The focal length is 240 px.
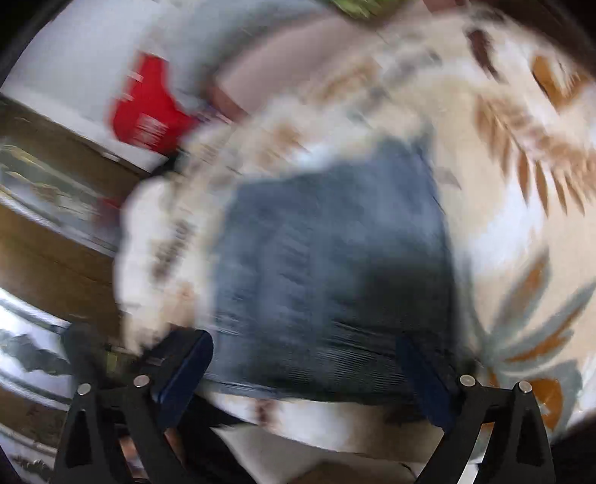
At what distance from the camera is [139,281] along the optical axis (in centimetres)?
54.3

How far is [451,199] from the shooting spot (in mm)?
147

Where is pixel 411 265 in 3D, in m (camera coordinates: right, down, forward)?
(0.076, 0.014, 0.143)

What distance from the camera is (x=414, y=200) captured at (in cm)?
16.1

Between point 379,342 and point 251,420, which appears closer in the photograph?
point 379,342

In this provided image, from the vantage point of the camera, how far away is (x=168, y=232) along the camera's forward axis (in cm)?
47.6

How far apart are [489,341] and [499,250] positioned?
5.9cm

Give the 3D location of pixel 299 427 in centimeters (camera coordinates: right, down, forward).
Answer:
(0.0, 16.2, 16.0)

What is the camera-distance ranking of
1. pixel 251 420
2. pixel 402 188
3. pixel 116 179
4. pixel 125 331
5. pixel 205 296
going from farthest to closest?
pixel 116 179 > pixel 125 331 > pixel 205 296 > pixel 251 420 > pixel 402 188

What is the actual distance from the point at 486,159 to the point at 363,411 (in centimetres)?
21.6

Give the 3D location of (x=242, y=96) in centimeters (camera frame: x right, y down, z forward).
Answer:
(-16.7, -44.2, 59.9)

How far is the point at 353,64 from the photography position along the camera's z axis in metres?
0.37

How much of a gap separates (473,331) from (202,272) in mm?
355

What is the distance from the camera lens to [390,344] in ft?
0.42

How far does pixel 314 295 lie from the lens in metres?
0.17

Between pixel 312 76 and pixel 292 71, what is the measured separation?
93mm

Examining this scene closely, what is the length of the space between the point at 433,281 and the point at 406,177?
89 millimetres

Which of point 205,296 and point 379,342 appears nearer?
point 379,342

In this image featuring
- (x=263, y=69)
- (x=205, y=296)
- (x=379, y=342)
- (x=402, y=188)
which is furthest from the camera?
(x=263, y=69)

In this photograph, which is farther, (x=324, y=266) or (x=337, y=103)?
(x=337, y=103)

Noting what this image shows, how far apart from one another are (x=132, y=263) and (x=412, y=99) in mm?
770

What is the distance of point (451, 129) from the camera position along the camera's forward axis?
0.16 meters

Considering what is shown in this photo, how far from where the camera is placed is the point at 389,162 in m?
0.19
